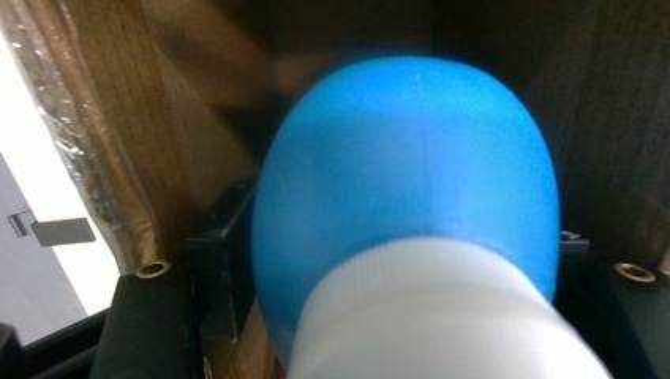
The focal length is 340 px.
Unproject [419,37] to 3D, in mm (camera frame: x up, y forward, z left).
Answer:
(85, 190, -47)

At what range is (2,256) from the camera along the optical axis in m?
0.288

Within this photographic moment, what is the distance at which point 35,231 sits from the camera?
0.863 feet

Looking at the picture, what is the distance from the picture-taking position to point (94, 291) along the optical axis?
0.288 metres

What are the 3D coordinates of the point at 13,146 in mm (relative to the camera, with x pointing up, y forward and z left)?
(30, 236, 223)

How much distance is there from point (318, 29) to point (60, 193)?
221 mm

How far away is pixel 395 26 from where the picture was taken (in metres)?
0.189

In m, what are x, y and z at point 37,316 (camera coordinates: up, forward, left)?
(-0.117, 0.314, 0.275)

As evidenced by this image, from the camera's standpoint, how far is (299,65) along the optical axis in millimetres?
196

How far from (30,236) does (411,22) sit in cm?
33.0

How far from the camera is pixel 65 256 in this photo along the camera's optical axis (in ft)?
0.900

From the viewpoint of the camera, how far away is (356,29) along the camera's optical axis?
7.47 inches

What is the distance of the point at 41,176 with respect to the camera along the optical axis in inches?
9.62

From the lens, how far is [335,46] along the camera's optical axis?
19.3cm
